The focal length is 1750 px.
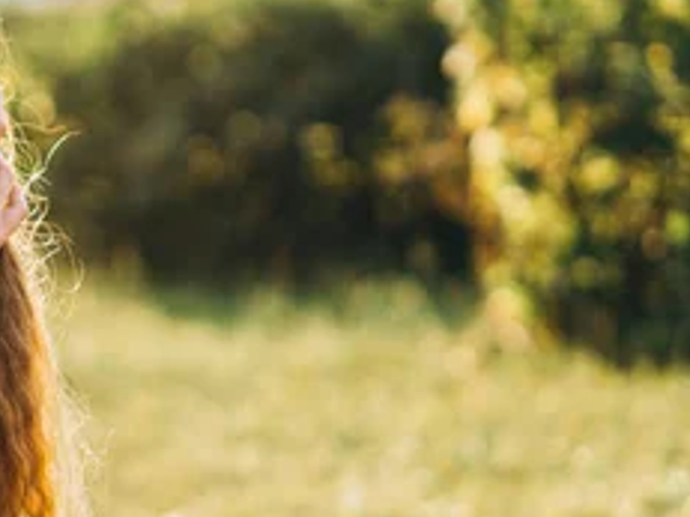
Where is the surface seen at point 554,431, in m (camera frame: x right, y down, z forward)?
(0.88, 0.73, 7.57)

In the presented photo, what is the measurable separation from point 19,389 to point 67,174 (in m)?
9.50

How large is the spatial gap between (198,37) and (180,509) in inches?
236

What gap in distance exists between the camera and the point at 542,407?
7923 mm

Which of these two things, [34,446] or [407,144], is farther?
[407,144]

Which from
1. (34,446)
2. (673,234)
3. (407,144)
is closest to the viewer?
(34,446)

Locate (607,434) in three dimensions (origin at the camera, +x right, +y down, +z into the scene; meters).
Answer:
(1.07, 0.72, 7.37)

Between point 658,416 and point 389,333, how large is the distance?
2569 millimetres

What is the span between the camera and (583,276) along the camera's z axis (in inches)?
348

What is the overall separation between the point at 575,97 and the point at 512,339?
1356 millimetres

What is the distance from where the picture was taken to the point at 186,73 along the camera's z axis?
1210 cm

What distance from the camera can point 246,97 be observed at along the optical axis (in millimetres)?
11899

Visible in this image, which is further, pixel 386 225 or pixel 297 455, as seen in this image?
pixel 386 225

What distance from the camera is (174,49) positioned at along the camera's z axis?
12.1 m

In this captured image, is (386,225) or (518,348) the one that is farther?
(386,225)

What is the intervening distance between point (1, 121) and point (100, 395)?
5800 mm

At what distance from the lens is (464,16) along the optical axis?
31.0ft

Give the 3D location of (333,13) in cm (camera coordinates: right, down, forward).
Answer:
(-9, -171, 1223)

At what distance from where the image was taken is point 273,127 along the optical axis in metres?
11.8

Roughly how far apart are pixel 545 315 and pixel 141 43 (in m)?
4.19

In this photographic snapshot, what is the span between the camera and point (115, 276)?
1198 cm

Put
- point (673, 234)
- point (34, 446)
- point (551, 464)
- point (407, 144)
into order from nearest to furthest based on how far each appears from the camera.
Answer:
1. point (34, 446)
2. point (551, 464)
3. point (673, 234)
4. point (407, 144)

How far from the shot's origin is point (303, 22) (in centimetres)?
1211
